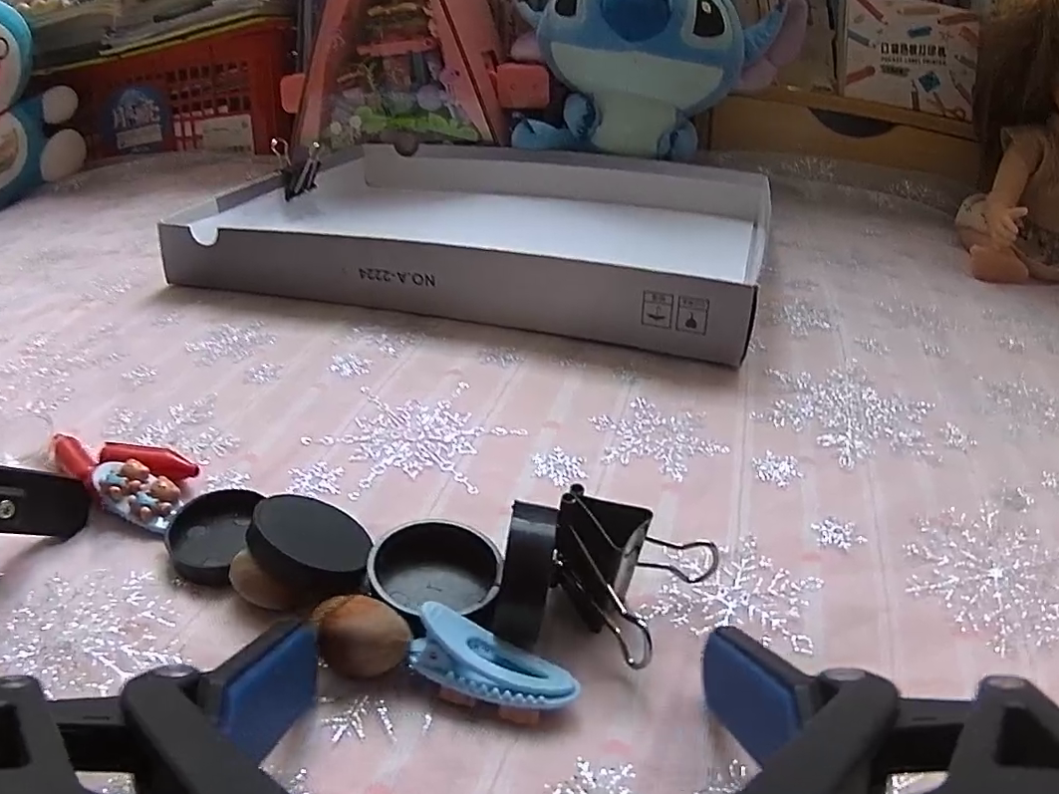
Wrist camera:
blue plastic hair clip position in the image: (493, 666)
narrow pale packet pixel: no narrow pale packet visible
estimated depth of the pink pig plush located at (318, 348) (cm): can't see any pink pig plush
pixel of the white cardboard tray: (466, 288)
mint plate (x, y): not visible
